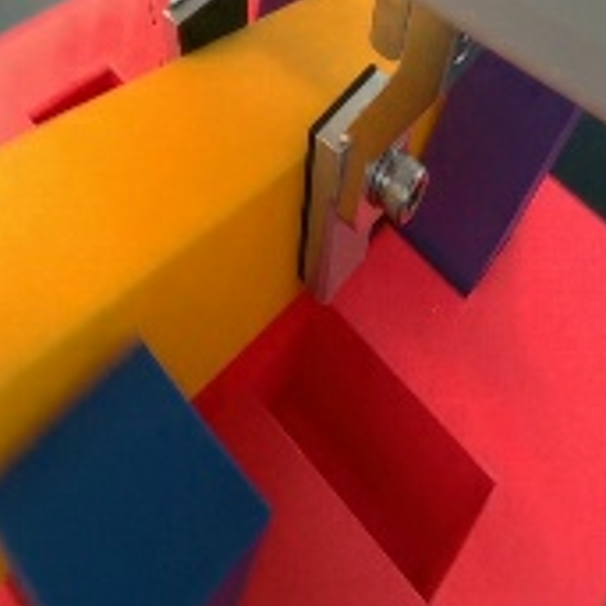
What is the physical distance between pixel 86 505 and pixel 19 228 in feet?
0.112

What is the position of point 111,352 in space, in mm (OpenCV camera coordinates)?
(-30, 6, 84)

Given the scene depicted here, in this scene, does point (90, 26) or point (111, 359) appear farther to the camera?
point (90, 26)

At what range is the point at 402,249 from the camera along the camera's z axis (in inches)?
7.24

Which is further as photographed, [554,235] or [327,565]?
[554,235]

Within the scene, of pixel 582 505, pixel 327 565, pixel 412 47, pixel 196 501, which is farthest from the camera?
pixel 582 505

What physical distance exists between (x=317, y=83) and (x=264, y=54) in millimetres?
14

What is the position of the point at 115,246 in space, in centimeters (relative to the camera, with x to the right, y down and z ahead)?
(-3.0, -0.7, 8.5)

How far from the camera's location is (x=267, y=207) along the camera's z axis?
10.7 centimetres

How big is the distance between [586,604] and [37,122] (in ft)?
0.636

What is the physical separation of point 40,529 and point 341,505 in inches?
3.32

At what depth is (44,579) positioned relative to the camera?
68mm

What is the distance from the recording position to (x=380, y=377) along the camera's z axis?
0.167 metres

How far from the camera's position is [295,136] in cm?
11.4

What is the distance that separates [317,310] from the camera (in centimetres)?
17.3

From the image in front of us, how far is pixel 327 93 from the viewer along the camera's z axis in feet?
0.409

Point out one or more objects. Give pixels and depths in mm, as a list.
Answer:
- bar [101,278]: 80 mm
- blocks [132,547]: 72 mm

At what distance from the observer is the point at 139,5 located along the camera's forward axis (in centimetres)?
21.4
